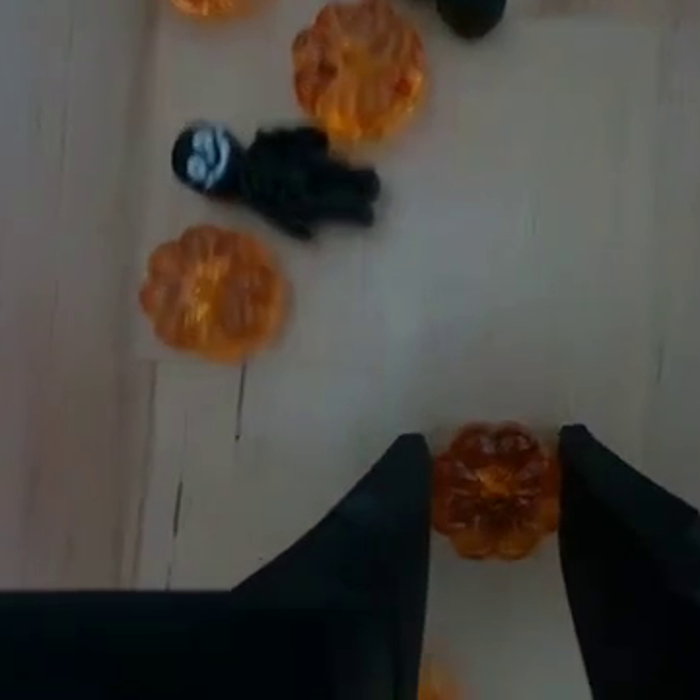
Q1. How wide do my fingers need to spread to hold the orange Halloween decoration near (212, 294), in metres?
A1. 0.024 meters

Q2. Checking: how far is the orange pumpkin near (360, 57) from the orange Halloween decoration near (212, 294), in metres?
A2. 0.048 meters

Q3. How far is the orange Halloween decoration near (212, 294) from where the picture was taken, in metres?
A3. 0.111 meters

